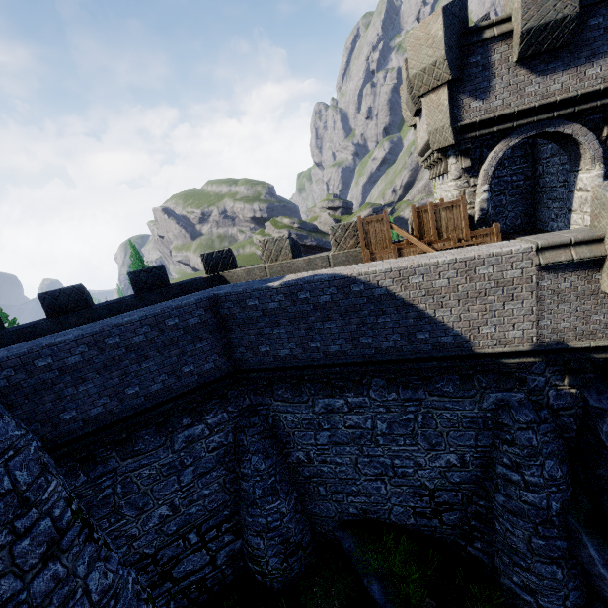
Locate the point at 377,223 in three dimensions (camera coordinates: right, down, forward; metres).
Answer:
(2.66, -2.90, 11.47)

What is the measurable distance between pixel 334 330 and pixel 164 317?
188 inches

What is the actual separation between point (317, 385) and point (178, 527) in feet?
21.7

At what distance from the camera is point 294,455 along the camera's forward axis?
36.9 ft

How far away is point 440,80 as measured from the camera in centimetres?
982

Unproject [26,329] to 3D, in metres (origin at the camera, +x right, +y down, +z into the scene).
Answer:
(-9.32, 0.85, 10.53)

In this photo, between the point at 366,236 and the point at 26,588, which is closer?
the point at 26,588

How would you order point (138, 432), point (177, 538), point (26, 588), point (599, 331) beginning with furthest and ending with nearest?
1. point (177, 538)
2. point (138, 432)
3. point (599, 331)
4. point (26, 588)

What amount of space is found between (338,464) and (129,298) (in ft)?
32.1

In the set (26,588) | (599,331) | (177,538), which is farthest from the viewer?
(177,538)

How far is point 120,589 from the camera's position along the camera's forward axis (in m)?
7.24

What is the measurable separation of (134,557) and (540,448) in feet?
40.5

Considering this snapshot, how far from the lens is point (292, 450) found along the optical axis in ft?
36.7

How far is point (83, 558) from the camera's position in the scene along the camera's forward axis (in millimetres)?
6681

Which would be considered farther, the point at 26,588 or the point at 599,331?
the point at 599,331

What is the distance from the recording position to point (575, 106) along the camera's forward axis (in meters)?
9.46

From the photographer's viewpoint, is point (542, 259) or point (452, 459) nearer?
point (542, 259)

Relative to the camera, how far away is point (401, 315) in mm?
8265

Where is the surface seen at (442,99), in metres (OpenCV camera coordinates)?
(4.38, -6.46, 10.06)

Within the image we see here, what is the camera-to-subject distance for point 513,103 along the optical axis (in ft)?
31.8

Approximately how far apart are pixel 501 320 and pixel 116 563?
35.7ft

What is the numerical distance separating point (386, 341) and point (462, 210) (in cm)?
557

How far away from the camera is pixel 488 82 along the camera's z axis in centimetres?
969
